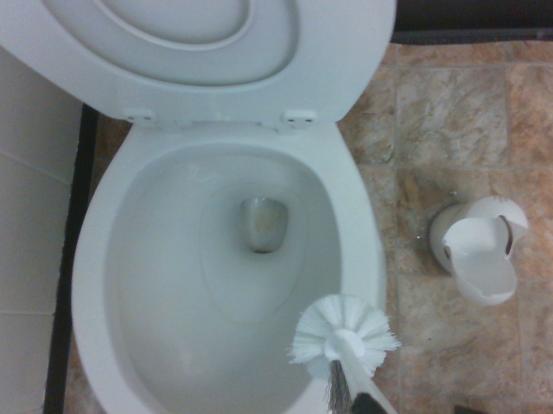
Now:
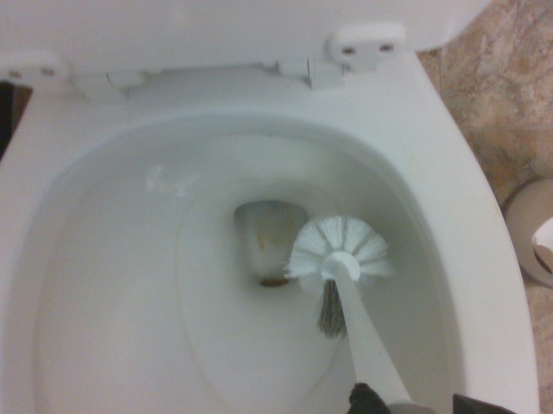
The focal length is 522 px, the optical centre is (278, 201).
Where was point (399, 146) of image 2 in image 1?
[319, 168]
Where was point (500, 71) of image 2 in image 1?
[437, 128]
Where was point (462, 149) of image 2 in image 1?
[349, 172]
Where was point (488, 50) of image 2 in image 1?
[430, 113]
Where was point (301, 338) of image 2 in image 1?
[272, 283]
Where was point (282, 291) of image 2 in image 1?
[266, 257]
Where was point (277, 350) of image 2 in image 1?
[257, 288]
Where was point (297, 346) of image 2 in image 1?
[269, 287]
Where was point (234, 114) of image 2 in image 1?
[238, 144]
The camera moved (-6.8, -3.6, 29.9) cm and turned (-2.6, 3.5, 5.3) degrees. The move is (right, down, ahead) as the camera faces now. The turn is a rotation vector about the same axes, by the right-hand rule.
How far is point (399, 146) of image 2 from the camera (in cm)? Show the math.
Match in image 1: (319, 168)
Lens distortion: small
Without the rotation = (319, 168) rotated by (2.6, -3.5, -5.3) degrees = (283, 142)
Disparity in x = 283 - 399 = -116 px
Pixels from centre = 283 - 278 = 5 px
Depth = (focal length * move right - pixels from centre * move ahead) / disparity = (522 * (-6.8) - 5 * 29.9) / (-116) = (-3549.6 - 149.5) / (-116) = -3699.1 / (-116) = 31.9 cm
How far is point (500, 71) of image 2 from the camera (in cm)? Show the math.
Match in image 1: (437, 128)
Lens distortion: small
Without the rotation = (437, 128) rotated by (2.6, -3.5, -5.3) degrees = (396, 92)
Disparity in x = 396 - 500 = -104 px
Pixels from centre = 396 - 278 = 118 px
Depth = (focal length * move right - pixels from centre * move ahead) / disparity = (522 * (-6.8) - 118 * 29.9) / (-104) = (-3549.6 - 3528.2) / (-104) = -7077.8 / (-104) = 68.1 cm
